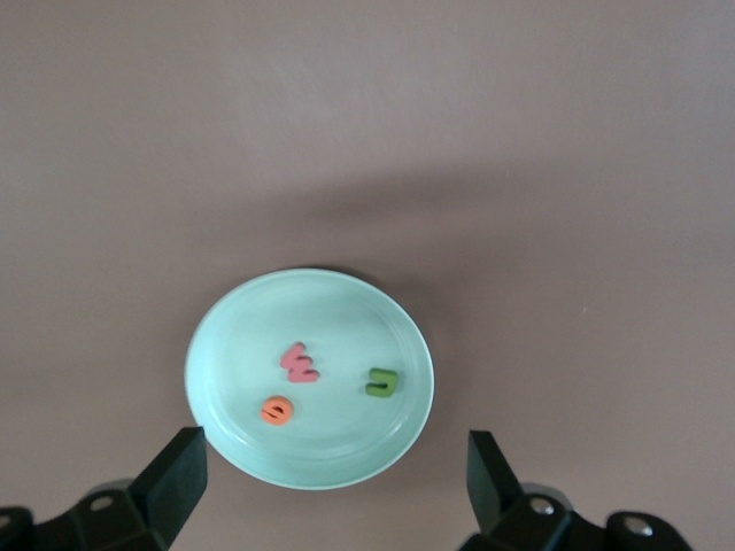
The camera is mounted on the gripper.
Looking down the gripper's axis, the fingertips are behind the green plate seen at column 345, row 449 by 21.7 centimeters.
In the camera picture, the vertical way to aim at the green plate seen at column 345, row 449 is down.
